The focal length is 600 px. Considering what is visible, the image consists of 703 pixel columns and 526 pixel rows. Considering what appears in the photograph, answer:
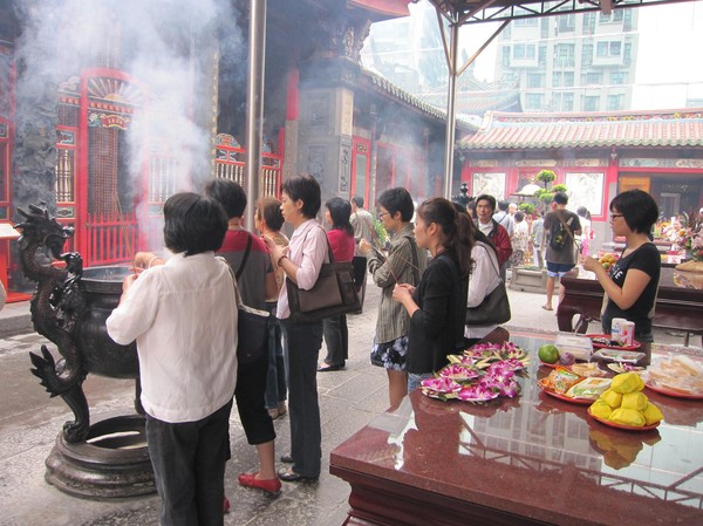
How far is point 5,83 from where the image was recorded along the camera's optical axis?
6.00 meters

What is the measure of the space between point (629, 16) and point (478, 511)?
5434 cm

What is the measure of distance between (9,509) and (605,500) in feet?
7.91

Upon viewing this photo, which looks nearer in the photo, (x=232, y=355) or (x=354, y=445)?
(x=354, y=445)

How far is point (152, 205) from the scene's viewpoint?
8055 mm

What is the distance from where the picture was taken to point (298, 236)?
279 centimetres

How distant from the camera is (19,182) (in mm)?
6297

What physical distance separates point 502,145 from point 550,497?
17.2 meters

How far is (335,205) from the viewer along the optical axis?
4.54 meters

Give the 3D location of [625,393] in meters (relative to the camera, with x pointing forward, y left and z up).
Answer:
(1.87, -0.86, -0.41)

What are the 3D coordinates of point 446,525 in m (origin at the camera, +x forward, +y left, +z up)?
(1.49, -0.24, -0.65)

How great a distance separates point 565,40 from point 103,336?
52.6 m

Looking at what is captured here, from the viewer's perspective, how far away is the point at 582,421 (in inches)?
73.5

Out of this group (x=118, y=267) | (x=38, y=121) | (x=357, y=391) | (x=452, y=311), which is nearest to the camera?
(x=452, y=311)

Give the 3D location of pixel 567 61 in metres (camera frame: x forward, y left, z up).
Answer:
(48.75, -17.67, 16.48)

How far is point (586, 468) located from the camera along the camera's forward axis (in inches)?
60.8

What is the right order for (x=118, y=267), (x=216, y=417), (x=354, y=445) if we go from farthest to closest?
(x=118, y=267) → (x=216, y=417) → (x=354, y=445)

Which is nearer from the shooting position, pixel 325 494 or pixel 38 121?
pixel 325 494

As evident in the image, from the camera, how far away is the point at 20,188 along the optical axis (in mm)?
6312

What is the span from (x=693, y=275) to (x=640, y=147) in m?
13.3

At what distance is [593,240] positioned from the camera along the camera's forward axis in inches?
701

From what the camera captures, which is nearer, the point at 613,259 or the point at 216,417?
the point at 216,417

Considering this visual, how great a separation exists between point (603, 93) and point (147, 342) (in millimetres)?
52499
